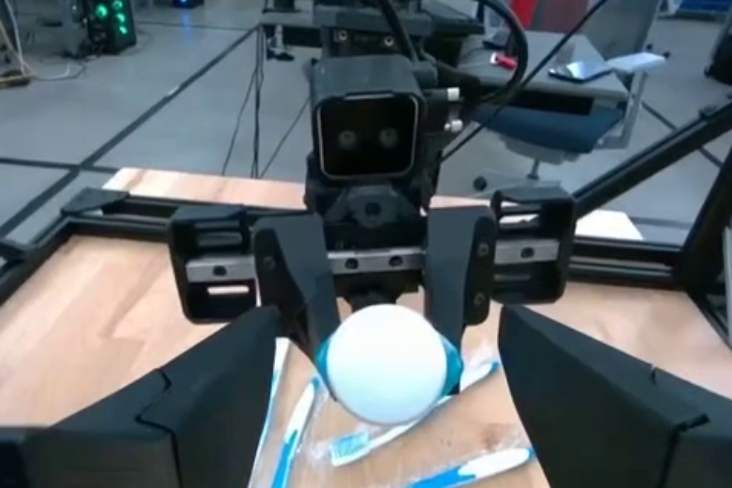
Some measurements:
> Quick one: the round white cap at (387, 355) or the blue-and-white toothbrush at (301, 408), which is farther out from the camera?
The blue-and-white toothbrush, it's more distant.
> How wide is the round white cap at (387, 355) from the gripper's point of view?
It's about 2.5 cm across.
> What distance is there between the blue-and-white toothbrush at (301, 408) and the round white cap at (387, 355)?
Somewhere around 32.2 cm.
